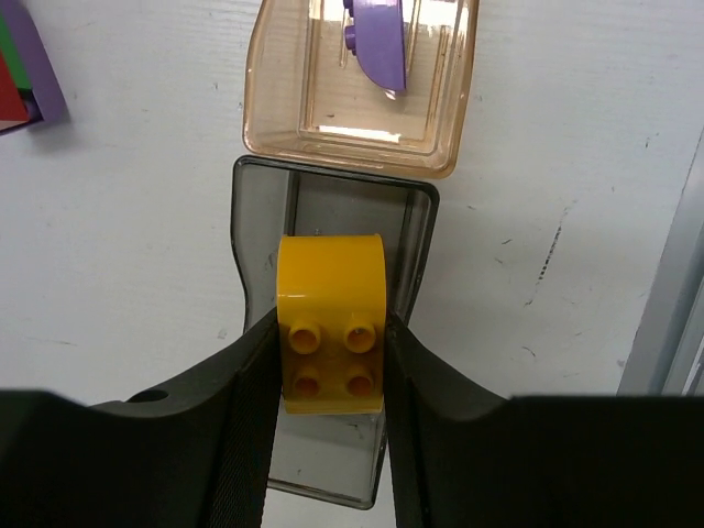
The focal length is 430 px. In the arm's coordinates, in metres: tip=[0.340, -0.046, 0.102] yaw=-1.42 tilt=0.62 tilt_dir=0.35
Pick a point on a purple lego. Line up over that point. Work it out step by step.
Purple lego: pixel (375, 35)
Spot straight below the gripper: (334, 318)
Error right in the image ≈ 0.007 m
Error up in the image ≈ 0.100 m
Image right, in the arm's axes = (cos(yaw), sin(yaw)) = (cos(-1.42), sin(-1.42)) = (0.150, -0.989)
Image up, in the arm's axes = (-sin(yaw), cos(yaw)) = (0.989, 0.150)
Move = error right · image right + error up · image up = 0.007 · (0.150, -0.989) + 0.100 · (0.989, 0.150) = (0.100, 0.008) m
Goal = tip + move = (0.340, -0.046) + (0.100, 0.008) = (0.440, -0.038) m
Length of the move = √(0.100² + 0.008²) = 0.100 m
Lined up before the move (within 0.02 m)? 0.100 ≥ 0.02, so no
